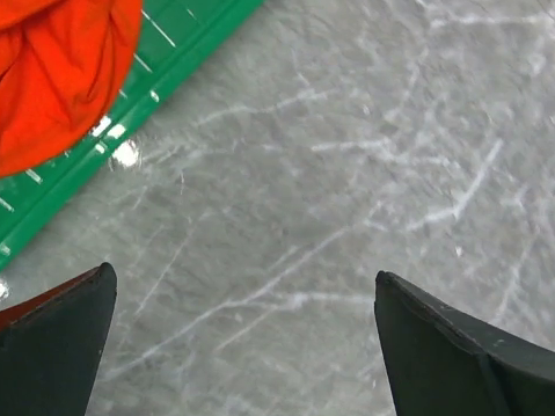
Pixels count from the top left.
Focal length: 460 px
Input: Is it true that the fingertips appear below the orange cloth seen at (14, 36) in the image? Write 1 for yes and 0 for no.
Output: 1.
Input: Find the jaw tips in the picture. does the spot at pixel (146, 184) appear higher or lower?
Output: The spot at pixel (146, 184) is higher in the picture.
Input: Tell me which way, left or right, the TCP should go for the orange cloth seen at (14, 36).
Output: Easy: left.
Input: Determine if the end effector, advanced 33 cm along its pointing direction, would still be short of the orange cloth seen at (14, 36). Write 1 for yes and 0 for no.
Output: 0
